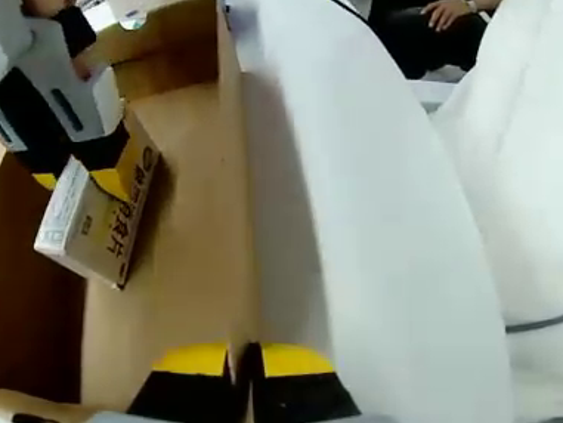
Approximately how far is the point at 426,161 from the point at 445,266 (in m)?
0.078

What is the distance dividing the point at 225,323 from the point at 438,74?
972 mm

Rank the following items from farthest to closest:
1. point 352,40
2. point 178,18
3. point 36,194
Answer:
point 352,40 > point 178,18 > point 36,194

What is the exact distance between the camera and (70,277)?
0.185 m

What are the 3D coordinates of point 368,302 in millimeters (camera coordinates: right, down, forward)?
(51, 52, 169)

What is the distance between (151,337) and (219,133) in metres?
0.159

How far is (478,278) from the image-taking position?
0.164 meters

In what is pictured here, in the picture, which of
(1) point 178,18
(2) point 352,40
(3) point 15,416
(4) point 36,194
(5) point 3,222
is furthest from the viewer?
(2) point 352,40

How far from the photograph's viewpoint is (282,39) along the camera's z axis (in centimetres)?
30.6

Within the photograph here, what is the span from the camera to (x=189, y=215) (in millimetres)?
201

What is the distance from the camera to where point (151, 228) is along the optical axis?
0.651 ft

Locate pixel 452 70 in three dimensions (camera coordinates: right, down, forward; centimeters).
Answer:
(56.8, -44.0, 81.6)

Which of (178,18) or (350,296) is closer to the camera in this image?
(350,296)

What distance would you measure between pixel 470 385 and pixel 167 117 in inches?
11.95

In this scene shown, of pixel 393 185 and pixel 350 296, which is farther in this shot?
pixel 393 185

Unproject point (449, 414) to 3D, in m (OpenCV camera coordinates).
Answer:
(0.100, 0.113, 0.129)

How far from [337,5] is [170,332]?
0.408 m

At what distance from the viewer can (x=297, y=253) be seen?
0.618 ft

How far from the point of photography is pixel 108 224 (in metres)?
0.166

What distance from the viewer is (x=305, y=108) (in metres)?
0.247

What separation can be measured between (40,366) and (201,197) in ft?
0.531

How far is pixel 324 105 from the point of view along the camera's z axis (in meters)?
0.246

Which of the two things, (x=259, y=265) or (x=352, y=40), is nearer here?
(x=259, y=265)
